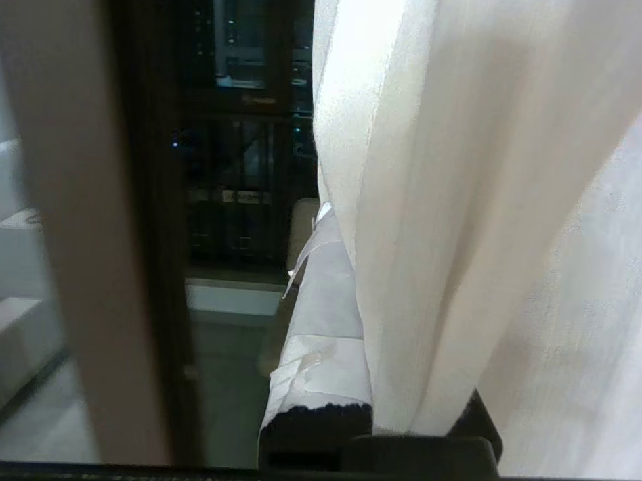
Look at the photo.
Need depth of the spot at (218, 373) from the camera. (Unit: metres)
1.799 metres
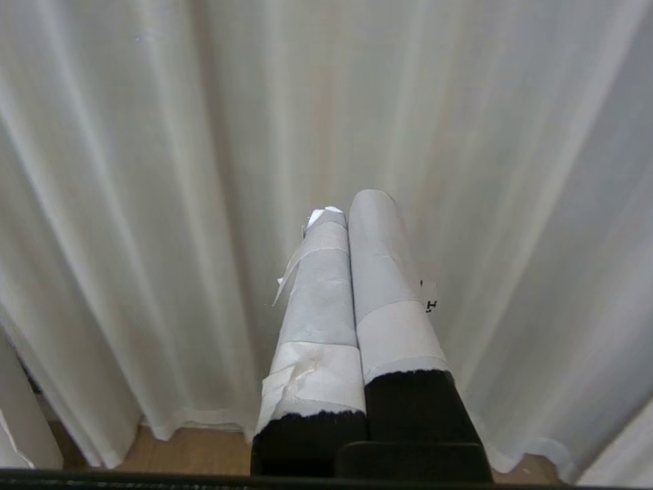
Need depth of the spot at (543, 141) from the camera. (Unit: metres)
0.575 metres
